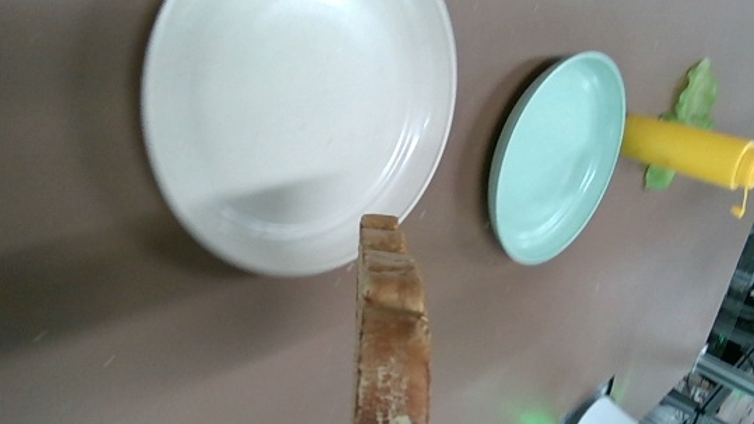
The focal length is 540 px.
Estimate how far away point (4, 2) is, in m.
0.214
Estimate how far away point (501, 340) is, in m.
0.628
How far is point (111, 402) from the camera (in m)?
0.312
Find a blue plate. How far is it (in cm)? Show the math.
Position in the image: (561, 135)
Opposite edges: (508, 252), (606, 56)
Span in the image = sqrt((606 - 508)^2 + (252 - 56)^2) = 219 px
Real span: about 20.0 cm
Distance = focal length * real span / span in the image = 540 * 20.0 / 219 = 49.3 cm
